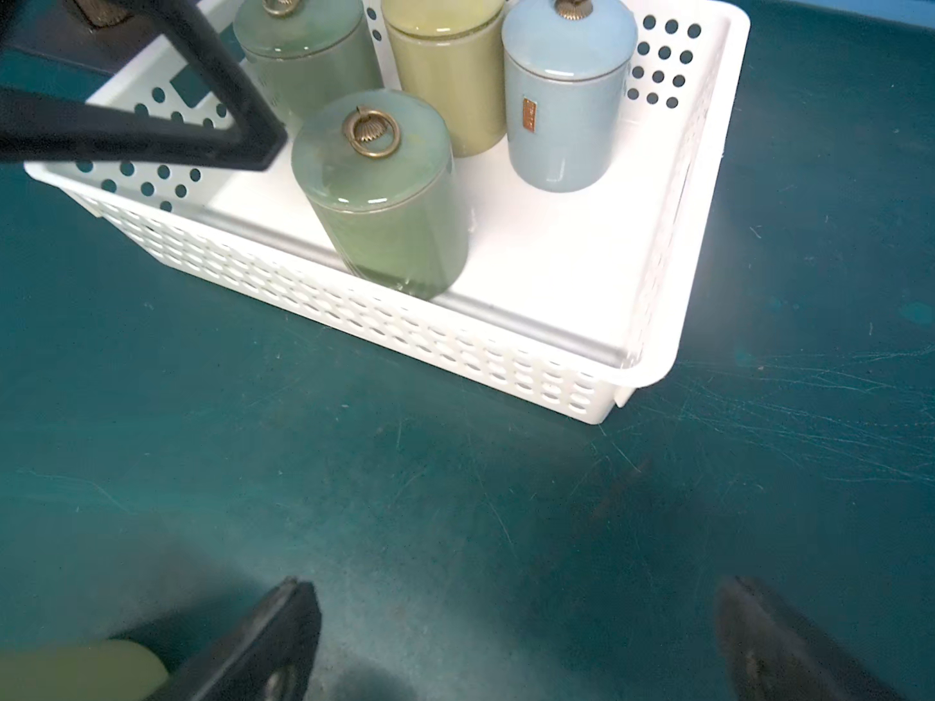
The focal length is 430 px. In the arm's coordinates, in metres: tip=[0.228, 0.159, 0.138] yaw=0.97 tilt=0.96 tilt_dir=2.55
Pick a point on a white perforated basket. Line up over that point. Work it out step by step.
White perforated basket: pixel (558, 319)
Where the gripper would land: (516, 617)
Offset right in the picture ≈ 0.027 m
Offset up in the picture ≈ 0.158 m
Picture right, in the arm's axes = (cos(yaw), sin(yaw)) = (cos(0.97), sin(0.97)) = (0.565, 0.825)
Picture up, in the arm's axes = (-sin(yaw), cos(yaw)) = (-0.825, 0.565)
Move = offset right × picture right + offset up × picture up = 0.027 × (0.565, 0.825) + 0.158 × (-0.825, 0.565) = (-0.115, 0.112) m
Target = tip + move = (0.228, 0.159) + (-0.115, 0.112) = (0.113, 0.271) m
Distance to move = √((-0.115)² + 0.112²) = 0.161 m
Lined up before the move (within 0.02 m)? 0.161 ≥ 0.02, so no
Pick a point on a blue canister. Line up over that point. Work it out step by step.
Blue canister: pixel (570, 40)
Where the gripper would land: (516, 617)
Offset right in the picture ≈ 0.032 m
Offset up in the picture ≈ 0.268 m
Picture right, in the arm's axes = (cos(yaw), sin(yaw)) = (cos(0.97), sin(0.97)) = (0.565, 0.825)
Picture up, in the arm's axes = (-sin(yaw), cos(yaw)) = (-0.825, 0.565)
Move = offset right × picture right + offset up × picture up = 0.032 × (0.565, 0.825) + 0.268 × (-0.825, 0.565) = (-0.203, 0.178) m
Target = tip + move = (0.228, 0.159) + (-0.203, 0.178) = (0.025, 0.337) m
Distance to move = √((-0.203)² + 0.178²) = 0.270 m
Lined up before the move (within 0.02 m)? 0.270 ≥ 0.02, so no
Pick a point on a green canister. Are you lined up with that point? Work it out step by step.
Green canister: pixel (374, 155)
Where the gripper would land: (516, 617)
Offset right in the picture ≈ -0.069 m
Offset up in the picture ≈ 0.183 m
Picture right, in the arm's axes = (cos(yaw), sin(yaw)) = (cos(0.97), sin(0.97)) = (0.565, 0.825)
Picture up, in the arm's axes = (-sin(yaw), cos(yaw)) = (-0.825, 0.565)
Move = offset right × picture right + offset up × picture up = -0.069 × (0.565, 0.825) + 0.183 × (-0.825, 0.565) = (-0.190, 0.046) m
Target = tip + move = (0.228, 0.159) + (-0.190, 0.046) = (0.038, 0.205) m
Distance to move = √((-0.190)² + 0.046²) = 0.195 m
Lined up (within 0.02 m)? 0.195 ≥ 0.02, so no
